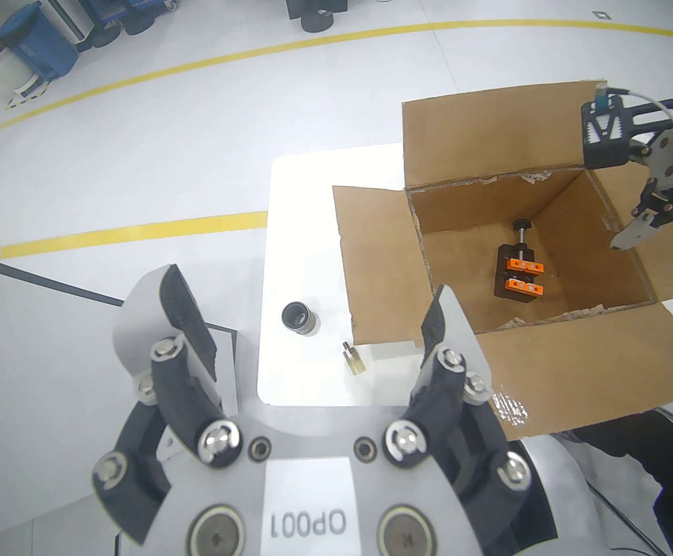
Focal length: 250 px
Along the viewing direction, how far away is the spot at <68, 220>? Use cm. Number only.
147.0
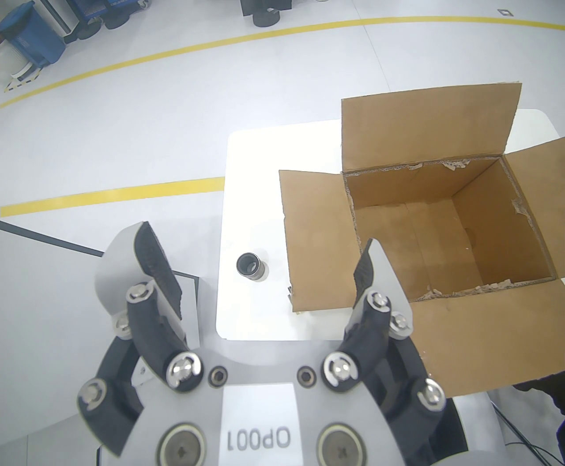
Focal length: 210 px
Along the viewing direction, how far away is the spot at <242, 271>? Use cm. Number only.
43.9
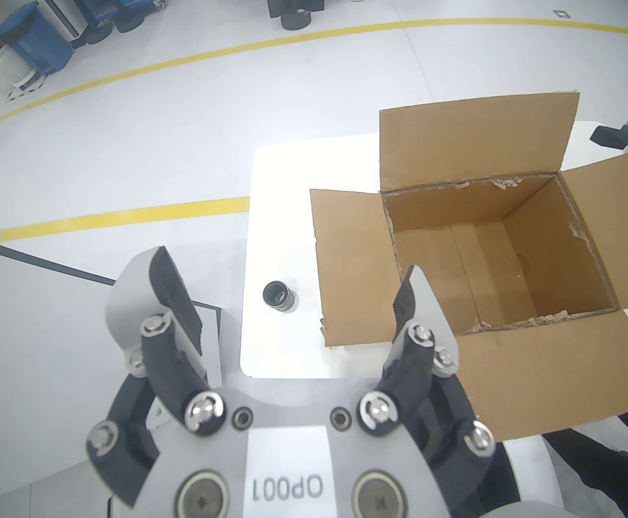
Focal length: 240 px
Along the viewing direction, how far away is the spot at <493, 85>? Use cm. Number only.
140.4
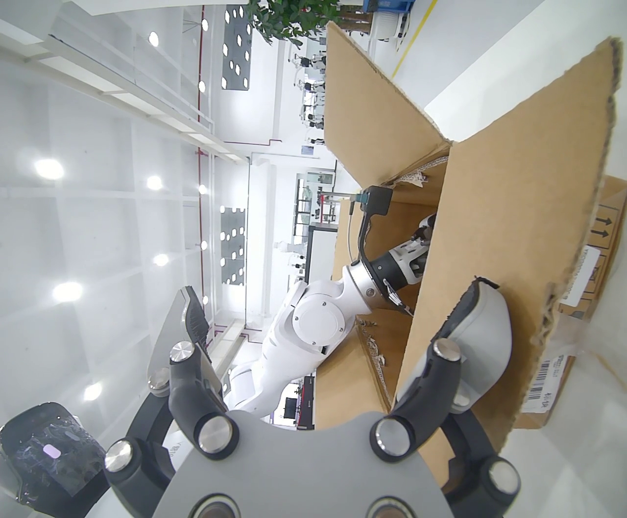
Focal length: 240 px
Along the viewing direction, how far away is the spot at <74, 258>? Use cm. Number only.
315.7
